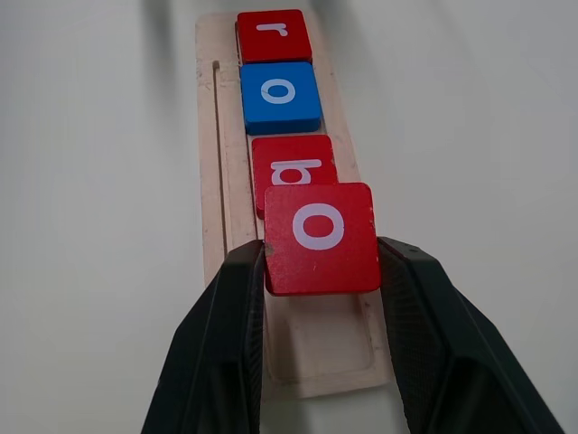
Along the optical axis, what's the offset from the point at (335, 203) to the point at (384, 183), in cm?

Roughly 4.1 centimeters

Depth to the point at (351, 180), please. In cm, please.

Roughly 13.5 centimeters

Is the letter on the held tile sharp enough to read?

Yes, the white letter on the held tile is clear and easy to read.

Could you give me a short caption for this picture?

A gripper holds a lettered tile above a wooden tray of letter tiles.

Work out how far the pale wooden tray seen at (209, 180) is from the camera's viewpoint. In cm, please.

Roughly 13.2 centimeters

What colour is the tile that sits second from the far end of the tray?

That tile is blue.

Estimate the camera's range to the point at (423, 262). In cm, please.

Roughly 7.7 centimeters

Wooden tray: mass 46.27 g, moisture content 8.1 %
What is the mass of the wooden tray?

The wooden tray has a mass of 46.27 g.

